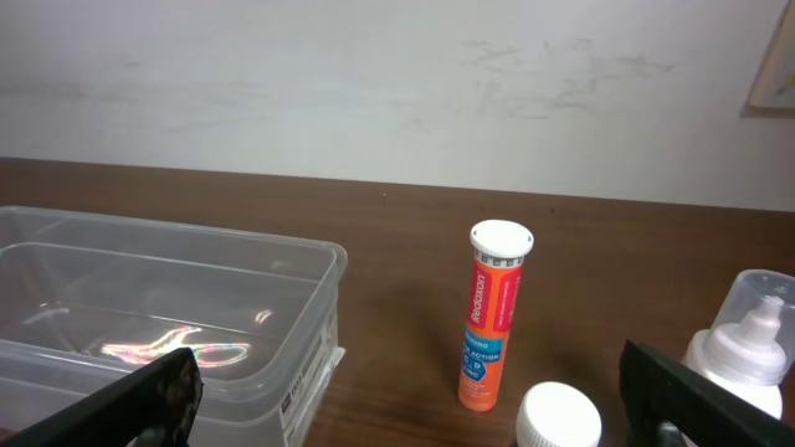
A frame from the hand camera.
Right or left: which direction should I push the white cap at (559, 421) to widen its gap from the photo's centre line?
Right.
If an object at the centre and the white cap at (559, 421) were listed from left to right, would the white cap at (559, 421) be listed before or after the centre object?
After.
